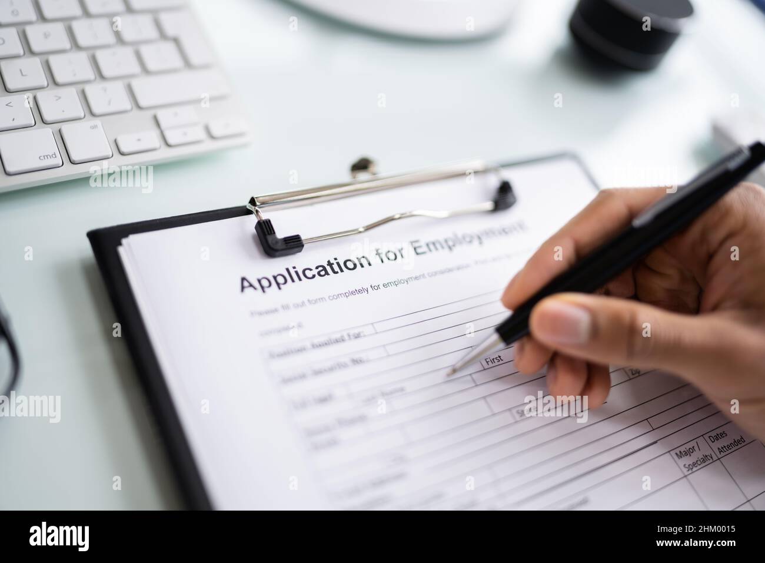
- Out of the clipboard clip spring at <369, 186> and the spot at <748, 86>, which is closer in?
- The clipboard clip spring at <369, 186>.
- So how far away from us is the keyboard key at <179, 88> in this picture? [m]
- 0.442 m.
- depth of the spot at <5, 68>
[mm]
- 409 mm.
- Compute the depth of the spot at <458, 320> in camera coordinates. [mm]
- 401 mm.
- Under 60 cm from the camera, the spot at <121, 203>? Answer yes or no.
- Yes.
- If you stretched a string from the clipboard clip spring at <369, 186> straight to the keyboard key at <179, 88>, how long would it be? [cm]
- 11.0 cm.
